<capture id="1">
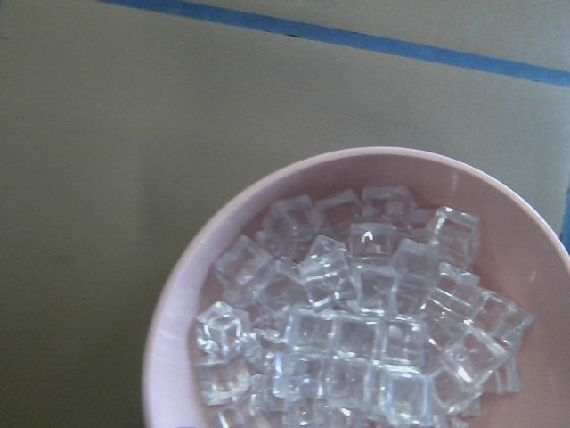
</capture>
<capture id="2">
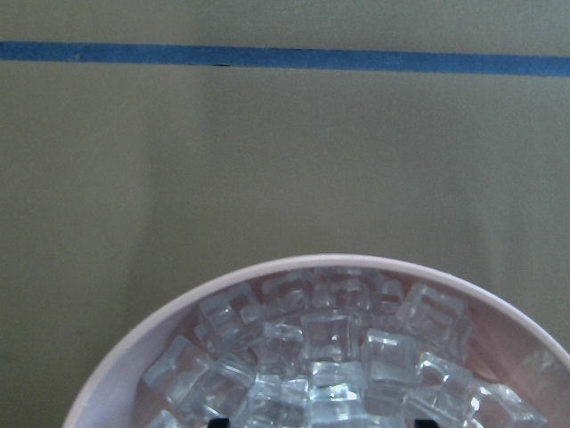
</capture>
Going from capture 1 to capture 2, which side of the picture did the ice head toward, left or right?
right
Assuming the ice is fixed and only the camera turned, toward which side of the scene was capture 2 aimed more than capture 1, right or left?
left
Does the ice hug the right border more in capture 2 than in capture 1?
yes
